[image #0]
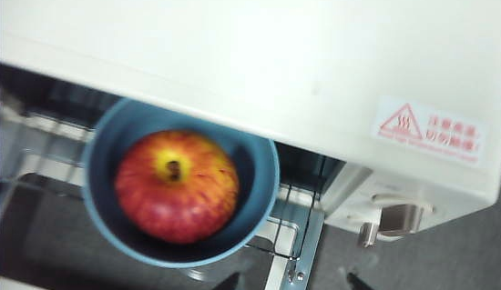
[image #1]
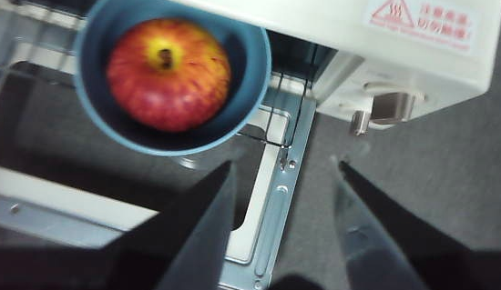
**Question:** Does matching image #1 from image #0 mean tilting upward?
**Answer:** no

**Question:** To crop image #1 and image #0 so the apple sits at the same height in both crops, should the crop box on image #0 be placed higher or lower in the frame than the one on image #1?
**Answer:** lower

